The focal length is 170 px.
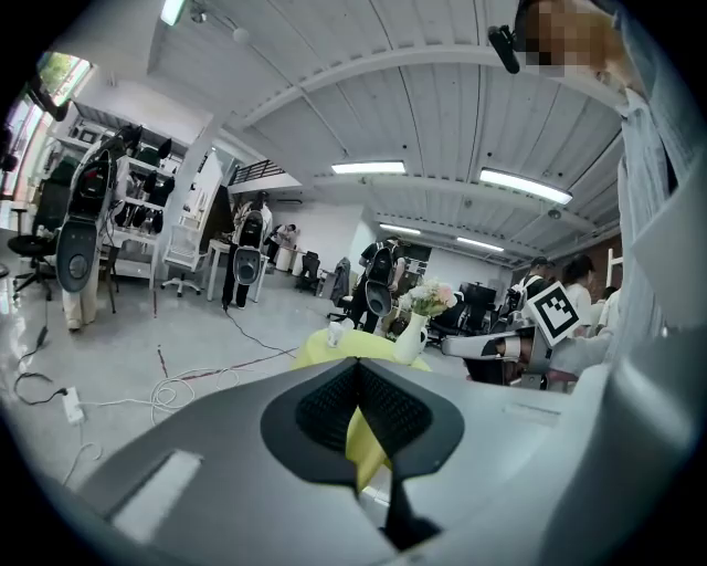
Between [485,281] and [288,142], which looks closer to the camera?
[288,142]

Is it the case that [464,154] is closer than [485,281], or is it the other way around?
[464,154]

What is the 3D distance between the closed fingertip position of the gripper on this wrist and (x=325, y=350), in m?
0.467

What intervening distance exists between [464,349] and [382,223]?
4750 millimetres

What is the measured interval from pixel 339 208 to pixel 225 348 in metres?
4.296

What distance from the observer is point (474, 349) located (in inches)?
7.33

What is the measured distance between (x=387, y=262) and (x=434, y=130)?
174.4 centimetres

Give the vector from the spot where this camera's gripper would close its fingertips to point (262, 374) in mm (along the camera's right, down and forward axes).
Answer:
(-704, 658, 947)

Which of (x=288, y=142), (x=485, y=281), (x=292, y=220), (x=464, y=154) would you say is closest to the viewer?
(x=464, y=154)

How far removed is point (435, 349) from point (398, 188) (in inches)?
126.93

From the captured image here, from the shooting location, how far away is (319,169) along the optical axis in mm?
3214

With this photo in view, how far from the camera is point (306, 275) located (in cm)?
420.4

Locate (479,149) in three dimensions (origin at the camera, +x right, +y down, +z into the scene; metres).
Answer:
(1.544, -1.609, 1.474)

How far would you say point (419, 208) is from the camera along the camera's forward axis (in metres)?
3.719

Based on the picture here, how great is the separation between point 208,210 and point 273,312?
346.1cm

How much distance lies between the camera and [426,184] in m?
2.450

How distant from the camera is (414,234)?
15.452 ft

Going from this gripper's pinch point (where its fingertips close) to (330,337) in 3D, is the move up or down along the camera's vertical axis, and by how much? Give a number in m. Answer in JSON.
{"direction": "down", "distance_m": 0.155}

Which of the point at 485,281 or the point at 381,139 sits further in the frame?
the point at 485,281

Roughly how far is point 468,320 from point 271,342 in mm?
5284

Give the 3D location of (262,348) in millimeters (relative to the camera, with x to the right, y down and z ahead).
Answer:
(-863, 647, 1367)

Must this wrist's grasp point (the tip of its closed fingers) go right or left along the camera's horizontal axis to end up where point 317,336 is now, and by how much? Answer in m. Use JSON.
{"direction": "left", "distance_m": 0.154}

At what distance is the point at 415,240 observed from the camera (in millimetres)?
4800

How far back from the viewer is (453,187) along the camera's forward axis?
89.39 inches

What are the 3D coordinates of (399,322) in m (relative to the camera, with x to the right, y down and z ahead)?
(0.709, 0.701, 2.619)

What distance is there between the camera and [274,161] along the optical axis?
270.4cm

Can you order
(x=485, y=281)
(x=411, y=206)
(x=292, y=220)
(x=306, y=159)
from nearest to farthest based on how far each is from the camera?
(x=306, y=159), (x=411, y=206), (x=485, y=281), (x=292, y=220)
